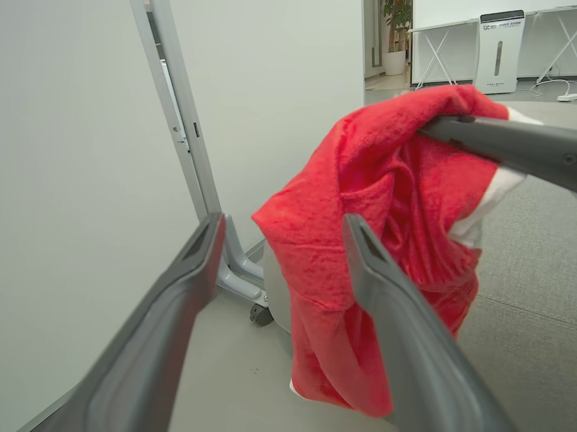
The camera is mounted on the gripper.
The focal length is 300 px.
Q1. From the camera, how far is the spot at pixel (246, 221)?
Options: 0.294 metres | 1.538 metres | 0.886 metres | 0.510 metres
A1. 0.886 metres

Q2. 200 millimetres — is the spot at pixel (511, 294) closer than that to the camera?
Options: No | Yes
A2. No

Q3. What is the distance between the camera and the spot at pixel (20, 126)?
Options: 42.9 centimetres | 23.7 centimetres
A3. 42.9 centimetres

